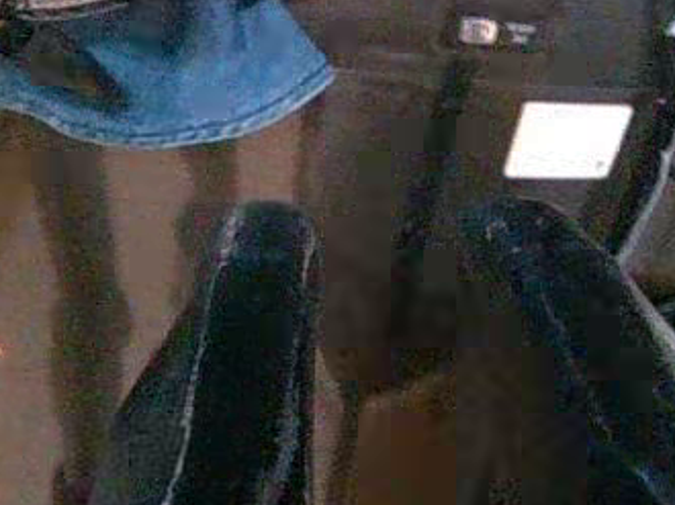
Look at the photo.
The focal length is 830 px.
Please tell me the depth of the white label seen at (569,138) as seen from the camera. roughly 43.1 cm
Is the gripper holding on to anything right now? No, nothing can be seen held between the two dark shapes at the bottom.
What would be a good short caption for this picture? Blurry view past two dark, pale-edged shapes
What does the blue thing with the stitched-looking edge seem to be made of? Fabric, possibly denim
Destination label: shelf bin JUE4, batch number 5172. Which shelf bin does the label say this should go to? The label says it should go to shelf bin JUE4.
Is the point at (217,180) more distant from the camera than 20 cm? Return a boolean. true
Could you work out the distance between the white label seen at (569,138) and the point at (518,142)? roughly 2.7 cm
